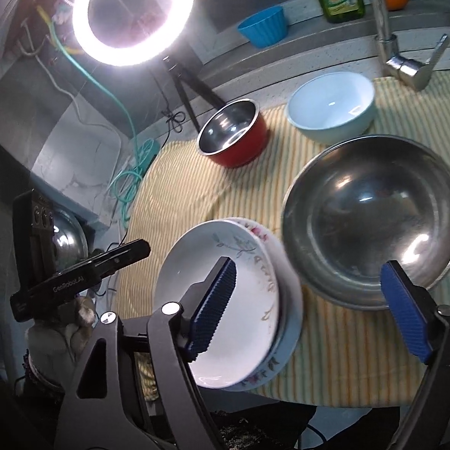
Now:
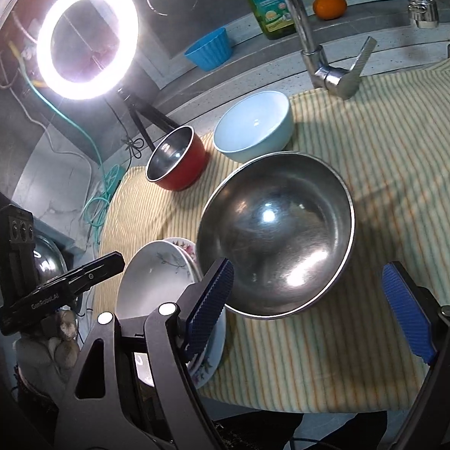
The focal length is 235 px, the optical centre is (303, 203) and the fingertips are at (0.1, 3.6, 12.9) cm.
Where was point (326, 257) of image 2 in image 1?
[429, 246]
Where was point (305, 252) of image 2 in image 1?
[404, 240]
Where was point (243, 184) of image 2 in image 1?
[336, 164]
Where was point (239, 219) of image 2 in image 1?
[329, 201]
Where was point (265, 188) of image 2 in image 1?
[360, 171]
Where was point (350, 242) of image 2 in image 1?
out of view
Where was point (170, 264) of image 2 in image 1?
[229, 248]
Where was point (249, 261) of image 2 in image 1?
[340, 246]
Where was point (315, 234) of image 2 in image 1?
[416, 222]
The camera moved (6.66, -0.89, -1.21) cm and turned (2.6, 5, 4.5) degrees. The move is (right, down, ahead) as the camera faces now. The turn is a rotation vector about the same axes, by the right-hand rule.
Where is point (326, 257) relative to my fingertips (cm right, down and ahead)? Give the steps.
In image 1: (429, 246)
Lens distortion: too large to triangulate
Depth by eye ≈ 19.7 cm
Right of the camera ≈ 2.0 cm
Down from the camera ≈ 4.7 cm
Offset = (right, down, depth) - fingertips = (2.0, 4.7, 19.7) - (0.1, 3.6, 12.9) = (1.9, 1.1, 6.8) cm
Between the fingers? no
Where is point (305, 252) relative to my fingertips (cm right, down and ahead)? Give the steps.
In image 1: (404, 240)
Lens distortion: too large to triangulate
Depth by eye ≈ 21.0 cm
Right of the camera = (x - centre x) * depth / focal length = (305 - 303) * 21.0 / 235 = 0.2 cm
Down from the camera = (y - centre y) * depth / focal length = (252 - 203) * 21.0 / 235 = 4.4 cm
Offset = (right, down, depth) - fingertips = (0.2, 4.4, 21.0) - (0.1, 3.6, 12.9) = (0.1, 0.8, 8.1) cm
Between the fingers? no
